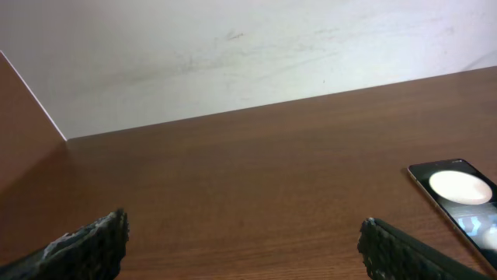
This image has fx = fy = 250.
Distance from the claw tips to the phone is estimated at 31.6cm.
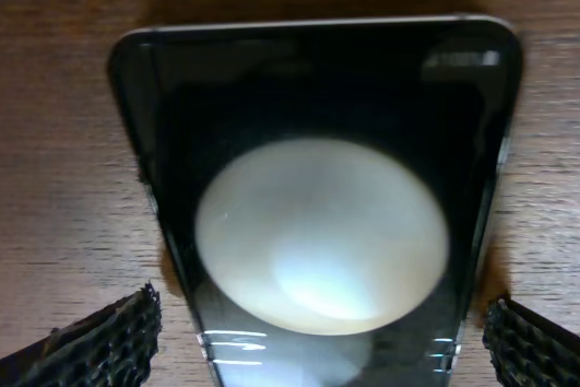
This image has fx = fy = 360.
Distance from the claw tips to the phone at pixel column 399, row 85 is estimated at 6.2cm.
